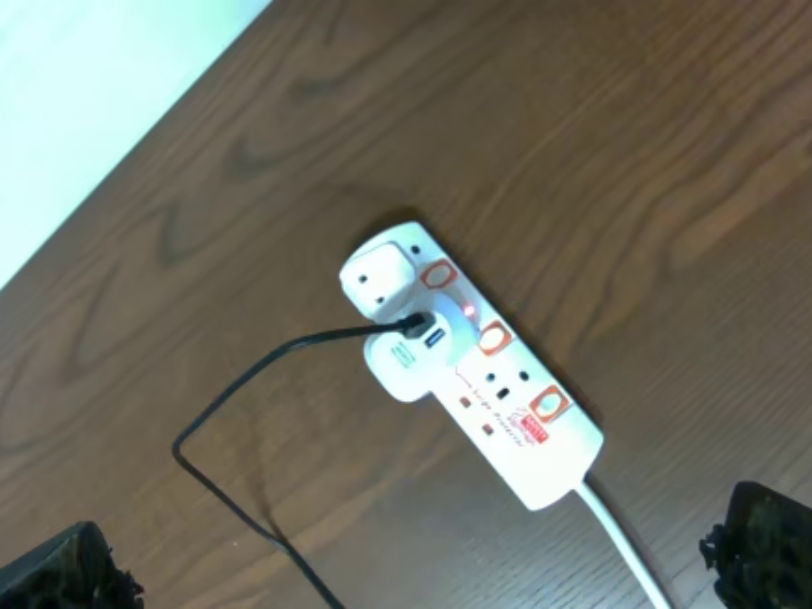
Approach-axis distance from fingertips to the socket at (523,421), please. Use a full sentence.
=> The gripper's remaining advance to be level with the socket at (523,421) is 25.4 cm.
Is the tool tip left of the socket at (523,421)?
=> Yes.
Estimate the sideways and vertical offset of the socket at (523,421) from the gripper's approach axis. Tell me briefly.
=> You'd move 7.9 cm right and 13.8 cm down.
